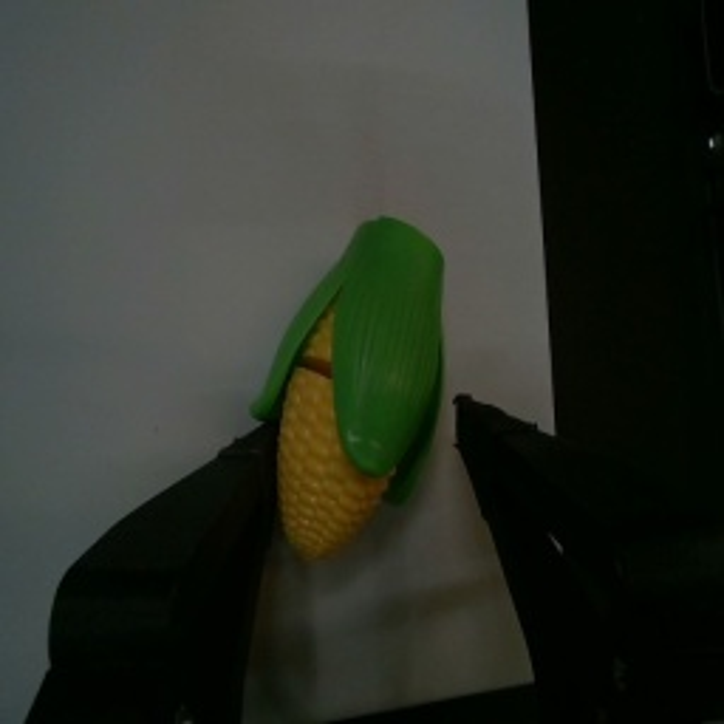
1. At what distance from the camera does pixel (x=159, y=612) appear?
roughly 0.069 m
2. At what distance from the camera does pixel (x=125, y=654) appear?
roughly 0.068 m
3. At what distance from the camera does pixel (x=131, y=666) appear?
roughly 0.068 m
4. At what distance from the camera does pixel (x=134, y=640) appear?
roughly 0.068 m
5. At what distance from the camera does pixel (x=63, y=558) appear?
roughly 0.128 m
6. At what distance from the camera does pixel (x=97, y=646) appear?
roughly 0.068 m
